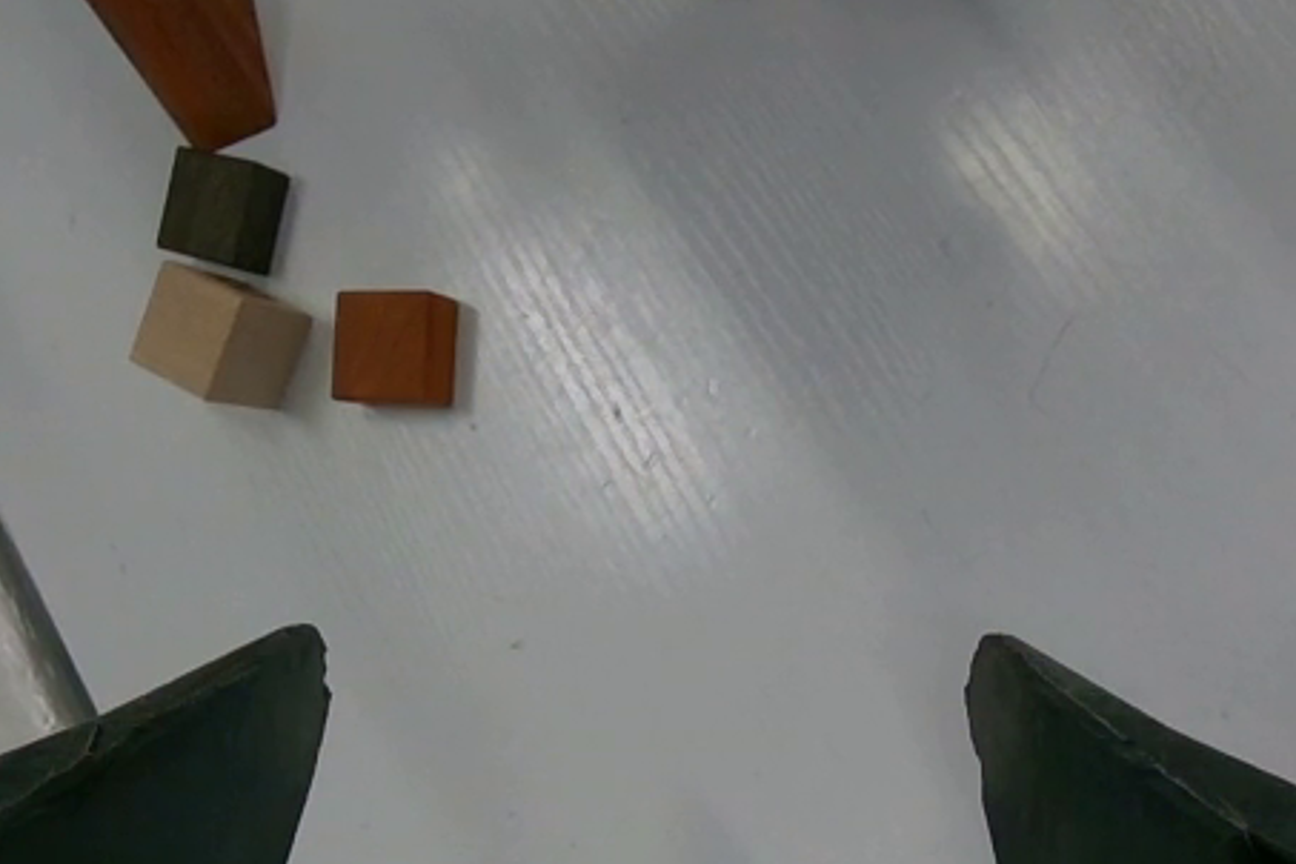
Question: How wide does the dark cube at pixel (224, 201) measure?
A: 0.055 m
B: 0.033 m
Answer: B: 0.033 m

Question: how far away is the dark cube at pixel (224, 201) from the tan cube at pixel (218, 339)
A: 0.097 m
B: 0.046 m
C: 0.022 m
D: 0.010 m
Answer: B: 0.046 m

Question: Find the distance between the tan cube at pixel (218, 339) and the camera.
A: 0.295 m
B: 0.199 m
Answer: A: 0.295 m

